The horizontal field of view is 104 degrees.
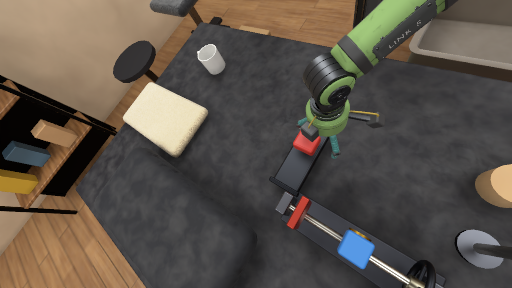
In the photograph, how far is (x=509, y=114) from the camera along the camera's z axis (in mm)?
473

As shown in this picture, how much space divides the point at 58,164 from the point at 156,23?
1.779m

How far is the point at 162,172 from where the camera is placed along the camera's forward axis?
2.039 ft

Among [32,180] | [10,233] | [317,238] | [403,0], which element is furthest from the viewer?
[10,233]

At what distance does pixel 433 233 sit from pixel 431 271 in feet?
0.496

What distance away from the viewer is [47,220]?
6.668 ft

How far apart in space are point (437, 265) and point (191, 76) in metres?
0.997

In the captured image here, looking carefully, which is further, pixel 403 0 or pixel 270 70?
pixel 270 70

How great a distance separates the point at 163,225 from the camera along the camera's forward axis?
546 millimetres

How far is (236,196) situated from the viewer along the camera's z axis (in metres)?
0.624

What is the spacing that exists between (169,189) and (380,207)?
564 millimetres

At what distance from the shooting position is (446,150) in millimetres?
488

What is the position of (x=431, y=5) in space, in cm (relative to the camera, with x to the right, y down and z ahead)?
(20.0, -15.8, 22.9)

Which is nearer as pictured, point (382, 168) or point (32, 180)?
point (382, 168)

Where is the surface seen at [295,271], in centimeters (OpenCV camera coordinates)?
(9.9, 31.9, 50.1)

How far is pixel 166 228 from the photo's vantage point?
53.9cm

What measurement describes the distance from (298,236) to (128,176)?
0.561 m

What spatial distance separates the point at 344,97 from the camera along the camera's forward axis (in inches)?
12.43

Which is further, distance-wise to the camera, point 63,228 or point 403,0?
point 63,228

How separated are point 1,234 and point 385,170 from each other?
132.21 inches

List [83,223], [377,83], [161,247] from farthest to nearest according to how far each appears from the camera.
[83,223], [377,83], [161,247]

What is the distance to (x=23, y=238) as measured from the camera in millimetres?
2054

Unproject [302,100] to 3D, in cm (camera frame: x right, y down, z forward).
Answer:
(15.5, -14.5, 67.0)
